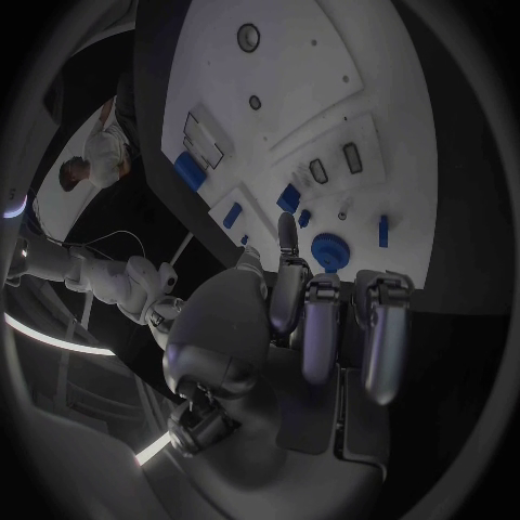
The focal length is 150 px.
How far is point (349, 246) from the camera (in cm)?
19.3
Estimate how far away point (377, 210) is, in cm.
13.0
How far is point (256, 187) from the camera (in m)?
0.215
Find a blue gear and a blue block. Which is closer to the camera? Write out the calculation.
Blue gear: pixel (330, 251), depth ~ 20.0 cm
Blue block: pixel (192, 173), depth ~ 22.8 cm
Depths: 20.0 < 22.8
Closer: blue gear
